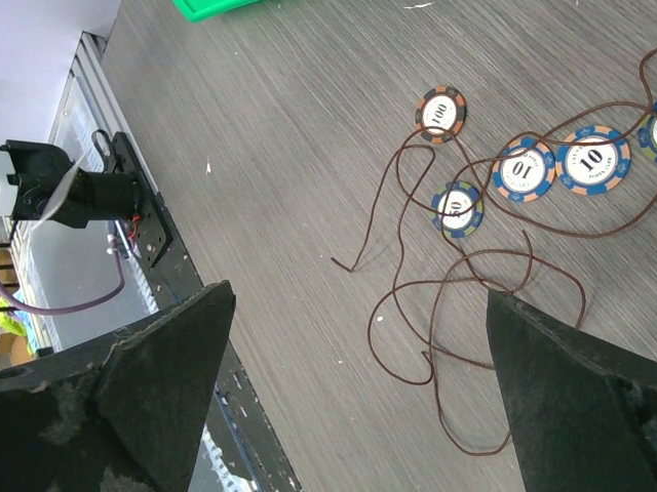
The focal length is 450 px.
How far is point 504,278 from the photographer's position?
28.7 cm

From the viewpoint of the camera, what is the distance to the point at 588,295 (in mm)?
252

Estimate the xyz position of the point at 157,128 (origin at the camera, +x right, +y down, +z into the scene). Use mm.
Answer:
(-218, -151, 590)

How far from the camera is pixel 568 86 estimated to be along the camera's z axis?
0.835 ft

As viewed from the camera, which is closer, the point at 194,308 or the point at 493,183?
the point at 194,308

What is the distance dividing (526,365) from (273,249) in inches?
13.88

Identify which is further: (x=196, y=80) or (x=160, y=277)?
(x=160, y=277)

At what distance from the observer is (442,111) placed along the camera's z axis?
309mm

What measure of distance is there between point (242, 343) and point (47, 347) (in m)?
0.62

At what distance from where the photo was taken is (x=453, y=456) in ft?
1.05

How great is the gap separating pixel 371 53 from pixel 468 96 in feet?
0.32

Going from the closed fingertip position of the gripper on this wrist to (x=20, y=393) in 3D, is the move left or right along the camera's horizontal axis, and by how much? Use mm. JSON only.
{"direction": "left", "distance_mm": 52}

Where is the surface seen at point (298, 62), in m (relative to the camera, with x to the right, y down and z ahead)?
(-0.027, -0.169, 0.410)

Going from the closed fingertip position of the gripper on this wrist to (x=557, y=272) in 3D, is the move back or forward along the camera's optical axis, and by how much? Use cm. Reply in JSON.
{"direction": "forward", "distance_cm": 11.4}

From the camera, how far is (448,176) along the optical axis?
0.31 metres

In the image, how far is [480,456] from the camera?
0.999 feet

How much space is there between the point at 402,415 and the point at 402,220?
155 mm

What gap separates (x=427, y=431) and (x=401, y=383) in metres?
0.04

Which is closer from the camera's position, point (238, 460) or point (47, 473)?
point (47, 473)

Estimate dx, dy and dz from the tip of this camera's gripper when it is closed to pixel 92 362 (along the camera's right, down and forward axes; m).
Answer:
(-0.054, 0.004, -0.063)

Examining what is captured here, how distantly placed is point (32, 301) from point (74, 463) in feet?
3.47

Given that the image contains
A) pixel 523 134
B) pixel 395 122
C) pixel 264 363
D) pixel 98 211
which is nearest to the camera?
pixel 523 134

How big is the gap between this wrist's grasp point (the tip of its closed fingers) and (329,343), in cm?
26.1

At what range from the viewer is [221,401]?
1.700 feet

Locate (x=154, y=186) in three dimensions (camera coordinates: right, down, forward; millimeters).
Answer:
(-227, -79, 603)

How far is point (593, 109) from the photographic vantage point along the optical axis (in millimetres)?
245

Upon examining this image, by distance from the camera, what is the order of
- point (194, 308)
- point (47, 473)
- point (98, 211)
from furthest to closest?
1. point (98, 211)
2. point (194, 308)
3. point (47, 473)
